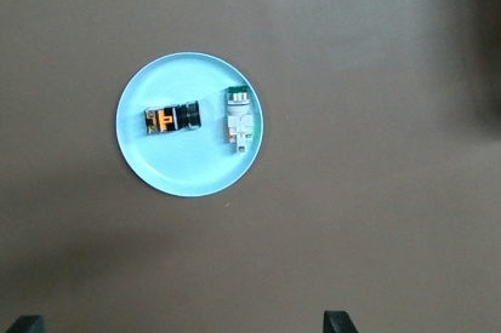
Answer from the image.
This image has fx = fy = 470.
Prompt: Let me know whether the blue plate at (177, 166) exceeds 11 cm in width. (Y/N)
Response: Y

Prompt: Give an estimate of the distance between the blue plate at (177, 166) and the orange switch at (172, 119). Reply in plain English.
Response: From the blue plate at (177, 166) to the orange switch at (172, 119) it is 7.0 cm.

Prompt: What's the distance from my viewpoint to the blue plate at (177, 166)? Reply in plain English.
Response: The distance from the camera to the blue plate at (177, 166) is 61.2 cm.

